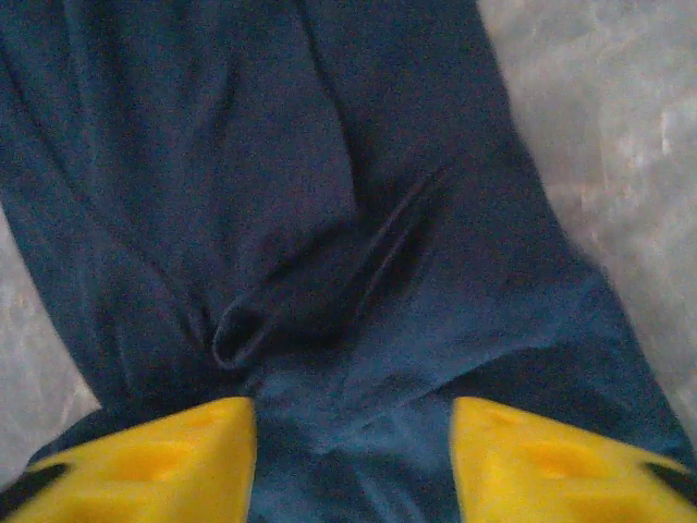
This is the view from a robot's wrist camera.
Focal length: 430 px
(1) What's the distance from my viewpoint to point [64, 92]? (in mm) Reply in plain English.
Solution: The z-distance from the camera to point [64, 92] is 201 mm.
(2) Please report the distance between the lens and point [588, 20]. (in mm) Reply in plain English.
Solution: The distance from the camera to point [588, 20] is 118 mm.
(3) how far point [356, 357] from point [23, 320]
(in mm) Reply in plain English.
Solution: As the crow flies, point [356, 357] to point [23, 320] is 240 mm.
